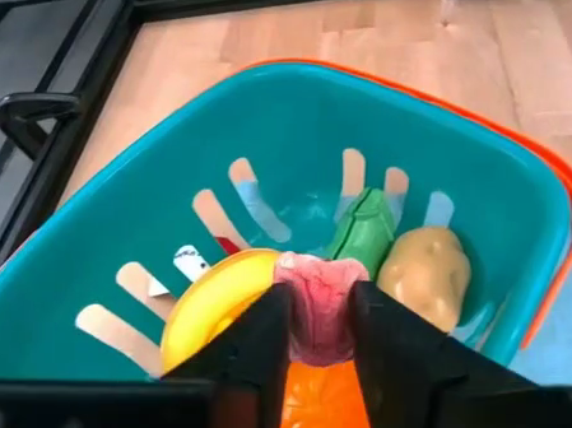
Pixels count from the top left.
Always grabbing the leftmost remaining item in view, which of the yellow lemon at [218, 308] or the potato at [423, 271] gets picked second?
the potato
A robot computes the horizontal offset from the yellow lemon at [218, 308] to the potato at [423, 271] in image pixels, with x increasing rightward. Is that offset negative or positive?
positive
